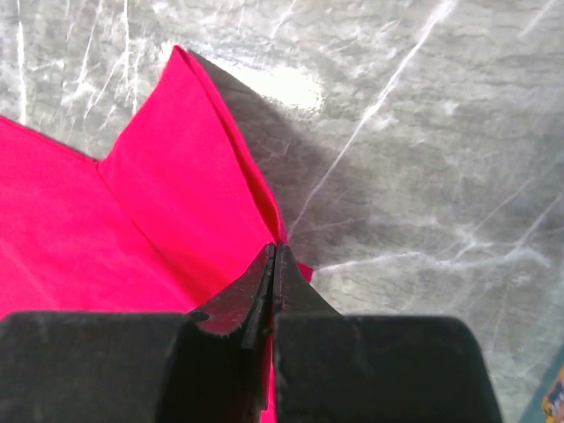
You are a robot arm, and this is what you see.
**Question:** From the camera's point of view, which is nearer: the point at (76, 164) or the point at (192, 107)?
**Answer:** point at (192, 107)

**Question:** Does the camera see the point at (133, 228) from a shorter distance than the point at (352, 198)? True or false?
**Answer:** false

**Question:** Report the depth value at the point at (283, 70). Report lengths in cm. No need to be exact. Number only.
**Answer:** 22

